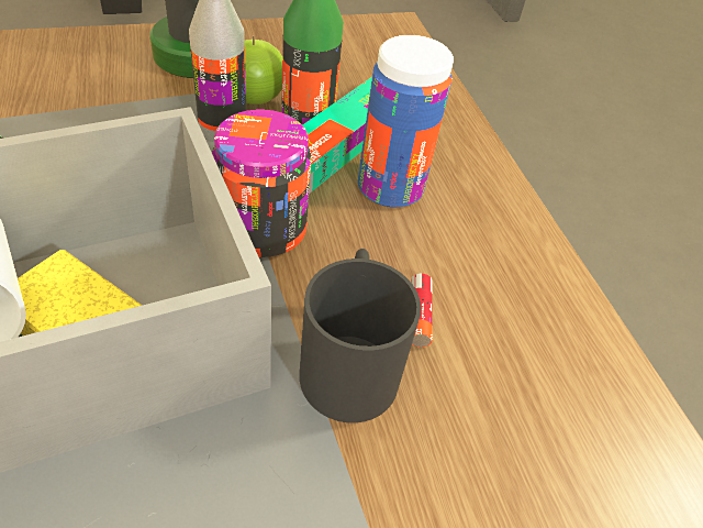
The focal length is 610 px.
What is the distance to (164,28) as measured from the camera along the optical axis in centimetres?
74.1

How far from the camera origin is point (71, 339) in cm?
33.2

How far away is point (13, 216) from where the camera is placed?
0.478 metres

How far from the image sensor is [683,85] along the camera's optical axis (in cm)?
215.1

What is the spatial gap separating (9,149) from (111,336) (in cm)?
19.4

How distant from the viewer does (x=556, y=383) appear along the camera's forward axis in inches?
19.33

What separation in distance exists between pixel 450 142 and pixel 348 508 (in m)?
0.431

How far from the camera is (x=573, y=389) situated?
1.603 feet

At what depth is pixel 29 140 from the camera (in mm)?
441

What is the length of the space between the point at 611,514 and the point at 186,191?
413 mm

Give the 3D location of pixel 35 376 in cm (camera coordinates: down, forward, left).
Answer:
(6.5, 34.1, 18.2)

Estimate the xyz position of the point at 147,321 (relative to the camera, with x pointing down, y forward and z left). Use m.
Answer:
(0.033, 0.348, 0.118)

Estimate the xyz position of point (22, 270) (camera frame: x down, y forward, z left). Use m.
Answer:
(0.005, 0.506, 0.281)

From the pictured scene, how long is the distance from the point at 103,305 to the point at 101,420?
0.088 m

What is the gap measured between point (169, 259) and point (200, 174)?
0.347 feet

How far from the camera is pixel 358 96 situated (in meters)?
0.671

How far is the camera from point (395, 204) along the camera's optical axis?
1.971 feet

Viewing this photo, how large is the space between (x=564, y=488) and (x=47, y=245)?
45.1cm
